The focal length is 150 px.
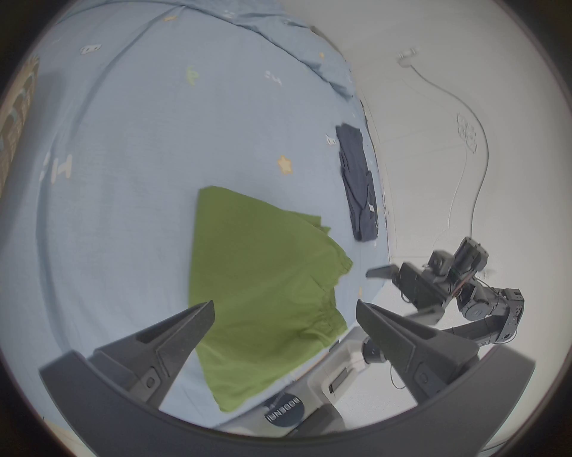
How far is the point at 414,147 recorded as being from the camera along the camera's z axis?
0.619 m

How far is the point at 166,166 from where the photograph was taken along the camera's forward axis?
0.474 feet

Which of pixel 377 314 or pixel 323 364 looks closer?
pixel 377 314

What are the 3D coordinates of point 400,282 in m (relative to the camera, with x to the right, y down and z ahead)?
(0.203, 0.095, 0.226)

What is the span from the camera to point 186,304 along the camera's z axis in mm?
148

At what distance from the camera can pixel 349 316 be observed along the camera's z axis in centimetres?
39.9

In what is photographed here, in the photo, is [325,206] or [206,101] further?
[325,206]

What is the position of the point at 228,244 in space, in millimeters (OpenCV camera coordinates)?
(-66, 17, 171)

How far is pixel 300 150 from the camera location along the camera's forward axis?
12.24 inches

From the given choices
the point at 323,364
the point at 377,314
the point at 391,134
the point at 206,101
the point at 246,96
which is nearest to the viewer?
the point at 377,314

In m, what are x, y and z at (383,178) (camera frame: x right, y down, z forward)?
(0.560, -0.292, 0.775)

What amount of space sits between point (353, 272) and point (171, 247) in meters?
0.444

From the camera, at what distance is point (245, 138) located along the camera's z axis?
0.726 feet

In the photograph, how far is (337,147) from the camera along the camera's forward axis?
43.5cm

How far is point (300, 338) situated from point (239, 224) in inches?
7.46

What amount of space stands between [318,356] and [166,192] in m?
0.442

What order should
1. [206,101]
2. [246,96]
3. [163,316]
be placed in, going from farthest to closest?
1. [246,96]
2. [206,101]
3. [163,316]

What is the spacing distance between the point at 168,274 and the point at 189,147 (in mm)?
155

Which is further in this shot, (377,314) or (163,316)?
(163,316)

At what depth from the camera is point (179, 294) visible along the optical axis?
0.473 ft

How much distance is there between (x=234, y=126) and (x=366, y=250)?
1.739 ft

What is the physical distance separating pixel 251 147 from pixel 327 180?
21.5cm

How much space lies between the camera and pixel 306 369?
27.2 cm
